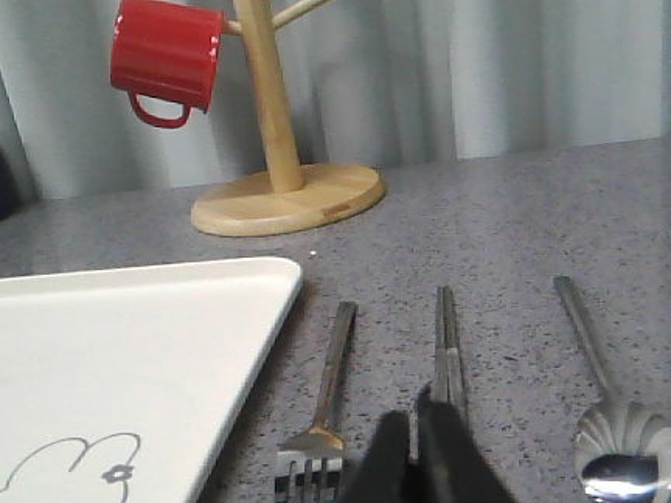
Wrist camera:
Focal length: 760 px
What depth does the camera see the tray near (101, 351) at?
39.3 centimeters
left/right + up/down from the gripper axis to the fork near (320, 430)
3.5 centimeters to the left / 8.9 centimeters down
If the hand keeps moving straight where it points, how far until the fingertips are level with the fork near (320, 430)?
14.3 centimeters
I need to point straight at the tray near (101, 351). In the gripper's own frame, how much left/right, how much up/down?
16.0 centimeters to the left / 11.3 centimeters down
